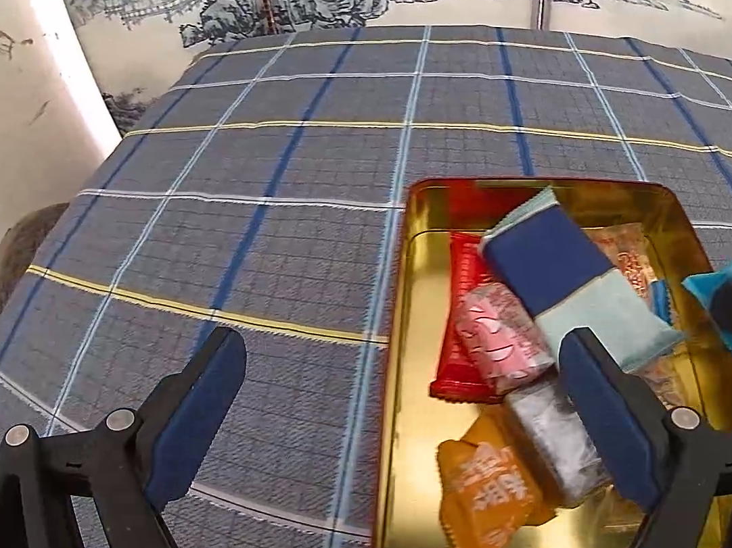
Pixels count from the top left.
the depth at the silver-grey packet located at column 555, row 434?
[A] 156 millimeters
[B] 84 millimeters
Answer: A
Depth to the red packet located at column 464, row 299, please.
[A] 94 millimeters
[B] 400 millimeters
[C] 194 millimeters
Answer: C
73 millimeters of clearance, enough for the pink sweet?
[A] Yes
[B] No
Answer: A
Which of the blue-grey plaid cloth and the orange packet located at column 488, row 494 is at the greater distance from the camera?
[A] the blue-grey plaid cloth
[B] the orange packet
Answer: A
